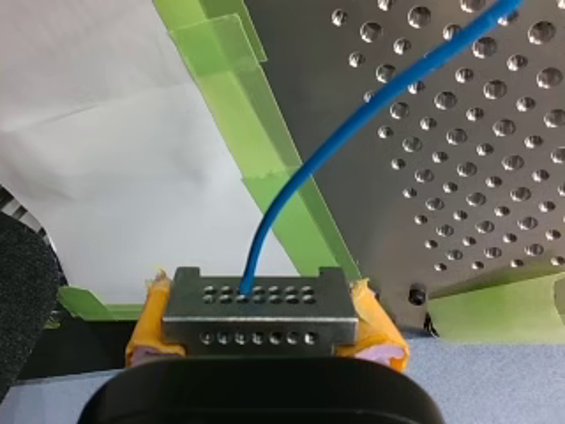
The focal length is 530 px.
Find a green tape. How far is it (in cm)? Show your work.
Pixel: (505, 313)
Endpoints: (429, 308), (557, 308)
Span in the image = 557 - 429 = 128 px
True span: about 7.3 cm
Distance from the camera = focal length * true span / span in the image = 530 * 7.3 / 128 = 30.2 cm
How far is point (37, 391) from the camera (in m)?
0.521
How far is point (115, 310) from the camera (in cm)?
52.3
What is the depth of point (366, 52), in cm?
23.0
